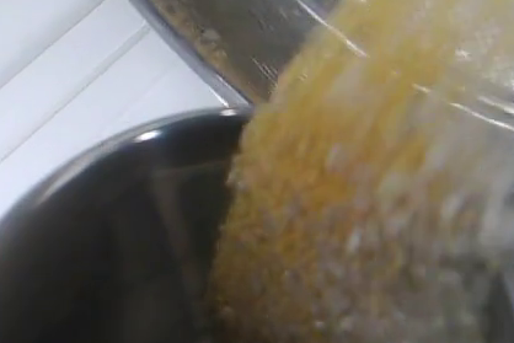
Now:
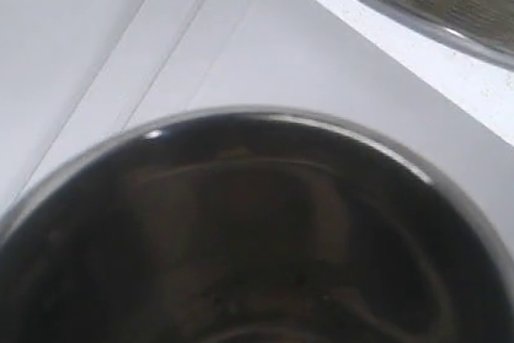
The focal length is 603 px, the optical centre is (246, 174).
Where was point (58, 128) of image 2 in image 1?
out of view
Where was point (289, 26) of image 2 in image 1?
[191, 106]
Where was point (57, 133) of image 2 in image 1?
out of view
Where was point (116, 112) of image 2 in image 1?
out of view
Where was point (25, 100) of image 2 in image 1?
out of view
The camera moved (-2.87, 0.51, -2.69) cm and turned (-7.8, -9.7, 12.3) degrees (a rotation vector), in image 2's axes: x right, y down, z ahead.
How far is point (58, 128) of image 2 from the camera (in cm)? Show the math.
Match in image 1: out of view, so can't triangulate
Depth by eye ≈ 80.7 cm
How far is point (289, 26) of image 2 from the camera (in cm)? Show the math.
Match in image 1: (191, 106)
Lens distortion: small
Corrected for the turn = (191, 106) rotated by (7.8, 9.7, -12.3) degrees = (270, 24)
Shift in x = 270 - 289 = -19 px
Pixels from centre = 270 - 246 = 24 px
Depth = (focal length * move right - pixels from centre * move ahead) / shift = (603 * (-2.87) - 24 * (-2.69)) / (-19) = (-1730.61 - (-64.56)) / (-19) = -1666.05 / (-19) = 87.7 cm
